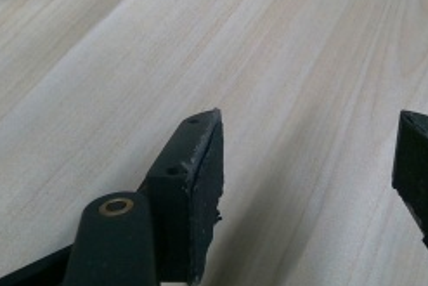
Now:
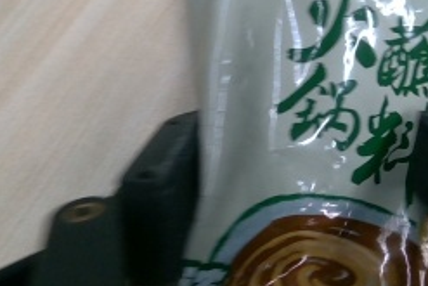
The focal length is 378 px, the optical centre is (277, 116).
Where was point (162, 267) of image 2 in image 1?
on the gripper
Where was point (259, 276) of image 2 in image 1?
out of view
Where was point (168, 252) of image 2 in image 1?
on the gripper
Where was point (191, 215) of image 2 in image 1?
on the gripper
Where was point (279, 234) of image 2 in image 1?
out of view
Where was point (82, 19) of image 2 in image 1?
out of view
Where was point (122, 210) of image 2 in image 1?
on the gripper
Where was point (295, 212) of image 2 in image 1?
out of view
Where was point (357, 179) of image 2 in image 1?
out of view
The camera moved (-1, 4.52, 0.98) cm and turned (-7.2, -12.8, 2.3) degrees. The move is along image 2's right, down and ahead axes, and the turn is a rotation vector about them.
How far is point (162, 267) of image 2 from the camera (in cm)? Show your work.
Same point in image 1: it moves with the camera, so can't triangulate
Depth by eye ≈ 7.1 cm
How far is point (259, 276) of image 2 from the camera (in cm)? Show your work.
Same point in image 1: out of view, so can't triangulate
Depth by eye ≈ 8.3 cm
